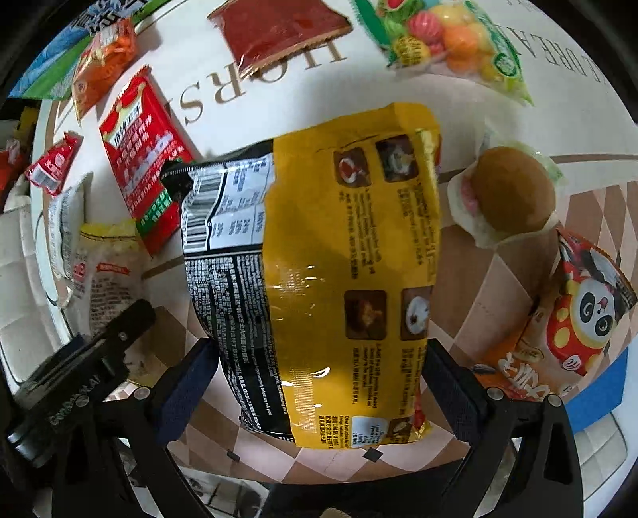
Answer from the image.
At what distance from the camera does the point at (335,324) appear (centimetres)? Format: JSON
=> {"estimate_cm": 7.7}
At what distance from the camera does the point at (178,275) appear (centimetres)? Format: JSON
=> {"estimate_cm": 12.6}
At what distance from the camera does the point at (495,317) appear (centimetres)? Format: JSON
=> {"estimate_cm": 10.3}
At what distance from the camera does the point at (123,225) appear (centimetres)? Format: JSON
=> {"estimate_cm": 11.7}
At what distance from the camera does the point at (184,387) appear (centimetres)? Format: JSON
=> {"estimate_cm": 7.4}
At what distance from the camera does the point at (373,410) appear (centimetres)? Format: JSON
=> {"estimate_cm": 8.3}
